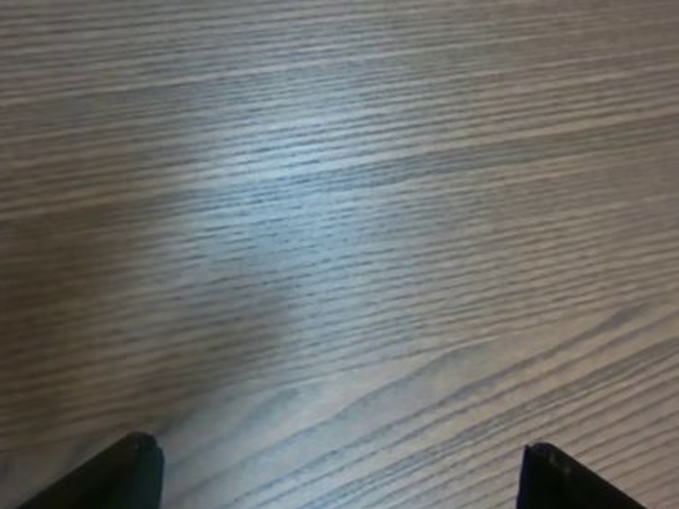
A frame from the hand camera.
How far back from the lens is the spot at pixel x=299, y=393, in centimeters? 24.2cm
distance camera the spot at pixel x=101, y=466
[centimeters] 7.8cm
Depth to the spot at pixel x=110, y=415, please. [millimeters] 222mm
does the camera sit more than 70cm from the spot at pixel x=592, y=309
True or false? False
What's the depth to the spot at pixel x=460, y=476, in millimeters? 265mm
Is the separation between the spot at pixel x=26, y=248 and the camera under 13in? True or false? True
